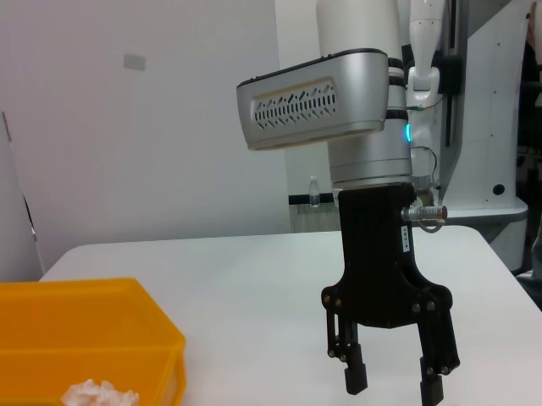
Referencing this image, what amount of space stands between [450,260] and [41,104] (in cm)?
58.6

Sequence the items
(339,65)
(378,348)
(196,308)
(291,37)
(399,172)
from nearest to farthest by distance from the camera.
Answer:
(339,65) < (399,172) < (378,348) < (196,308) < (291,37)

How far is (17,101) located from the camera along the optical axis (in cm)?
72.6

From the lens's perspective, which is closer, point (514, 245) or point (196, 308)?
point (196, 308)

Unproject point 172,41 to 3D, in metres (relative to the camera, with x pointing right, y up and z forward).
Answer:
(-0.125, 0.221, 0.699)

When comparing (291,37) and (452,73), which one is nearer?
(452,73)

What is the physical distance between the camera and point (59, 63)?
0.708 m

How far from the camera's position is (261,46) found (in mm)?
704

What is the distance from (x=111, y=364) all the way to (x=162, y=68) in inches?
16.87

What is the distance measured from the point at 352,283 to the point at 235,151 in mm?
449

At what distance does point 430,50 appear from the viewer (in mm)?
1656

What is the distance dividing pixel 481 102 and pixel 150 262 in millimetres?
1508

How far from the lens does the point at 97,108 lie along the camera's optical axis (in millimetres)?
732

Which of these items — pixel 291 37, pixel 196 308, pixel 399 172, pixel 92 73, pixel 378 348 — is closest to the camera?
pixel 399 172

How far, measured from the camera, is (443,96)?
1840 millimetres

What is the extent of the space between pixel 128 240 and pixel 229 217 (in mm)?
163

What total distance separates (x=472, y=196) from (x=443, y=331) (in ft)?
5.793

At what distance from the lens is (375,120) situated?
28.3 cm

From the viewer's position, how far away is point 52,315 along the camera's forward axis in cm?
41.9

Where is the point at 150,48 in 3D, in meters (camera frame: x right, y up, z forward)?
(-0.156, 0.212, 0.702)

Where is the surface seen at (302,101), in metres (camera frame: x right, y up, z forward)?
(0.021, 0.059, 0.294)

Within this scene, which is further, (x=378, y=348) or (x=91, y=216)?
(x=91, y=216)

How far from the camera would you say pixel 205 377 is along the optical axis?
1.563ft
